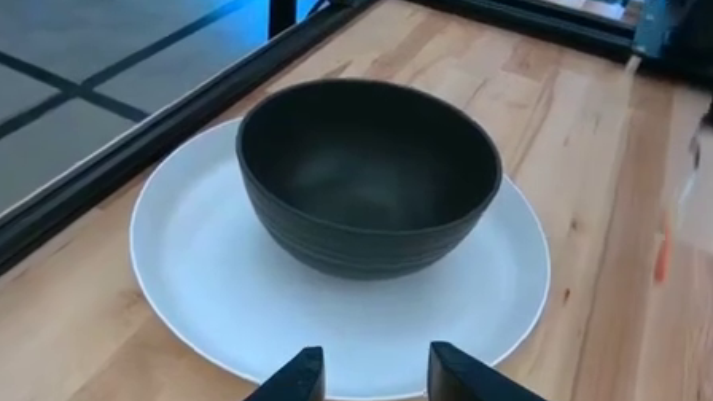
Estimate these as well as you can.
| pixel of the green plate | Not found. |
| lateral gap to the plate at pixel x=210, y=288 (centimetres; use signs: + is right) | -7.8 |
